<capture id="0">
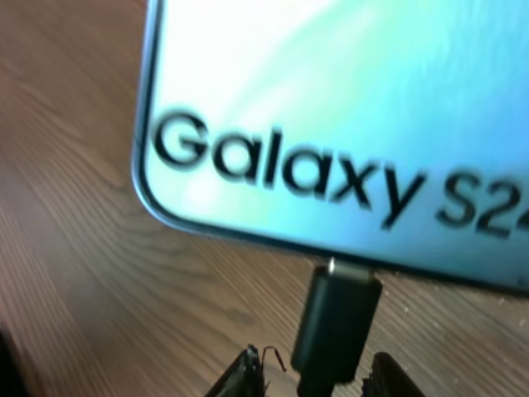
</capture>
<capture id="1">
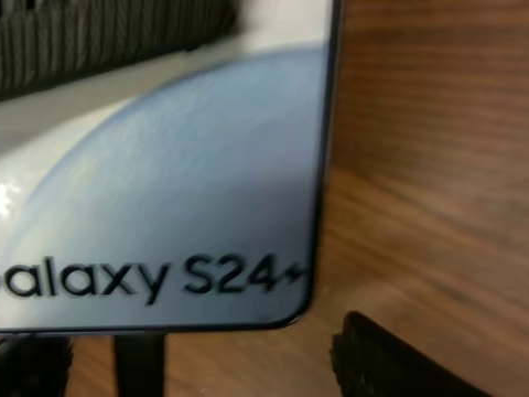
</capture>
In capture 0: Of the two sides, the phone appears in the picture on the right.
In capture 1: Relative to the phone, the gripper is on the right.
